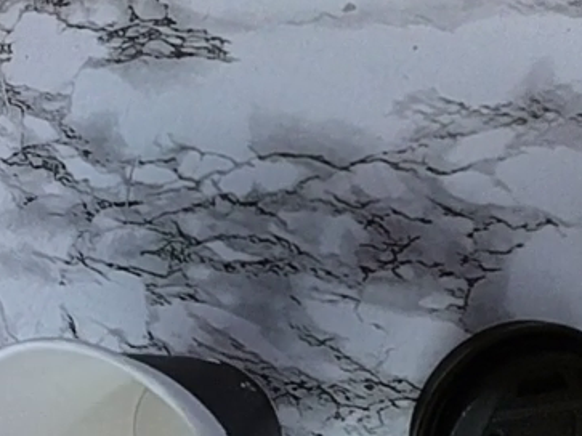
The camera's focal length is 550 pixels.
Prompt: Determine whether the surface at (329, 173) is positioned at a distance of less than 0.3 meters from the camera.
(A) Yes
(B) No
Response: (A) Yes

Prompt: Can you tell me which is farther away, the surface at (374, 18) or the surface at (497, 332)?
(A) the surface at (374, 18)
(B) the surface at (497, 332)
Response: (A) the surface at (374, 18)

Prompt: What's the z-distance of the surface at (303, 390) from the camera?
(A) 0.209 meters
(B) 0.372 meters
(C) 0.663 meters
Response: (A) 0.209 meters

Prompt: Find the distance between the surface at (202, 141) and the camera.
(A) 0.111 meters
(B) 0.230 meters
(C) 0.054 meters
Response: (B) 0.230 meters

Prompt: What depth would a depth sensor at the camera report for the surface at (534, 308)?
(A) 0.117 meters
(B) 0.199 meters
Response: (B) 0.199 meters

